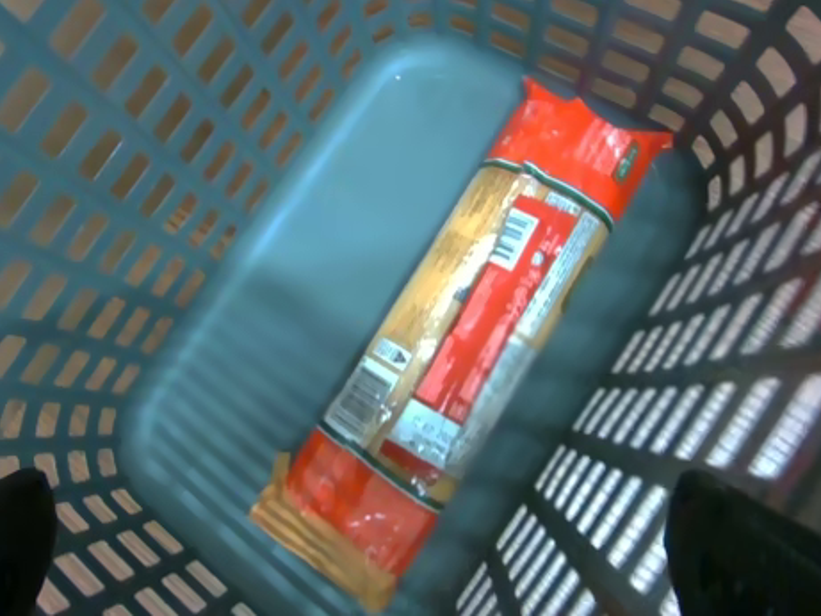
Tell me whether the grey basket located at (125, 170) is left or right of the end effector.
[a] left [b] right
[a]
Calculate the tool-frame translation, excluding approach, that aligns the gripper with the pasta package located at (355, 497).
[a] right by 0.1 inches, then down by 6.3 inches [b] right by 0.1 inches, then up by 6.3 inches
[a]
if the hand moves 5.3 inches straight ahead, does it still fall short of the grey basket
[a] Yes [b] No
[a]
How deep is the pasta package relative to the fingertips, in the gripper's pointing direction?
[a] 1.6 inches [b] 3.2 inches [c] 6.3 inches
[c]
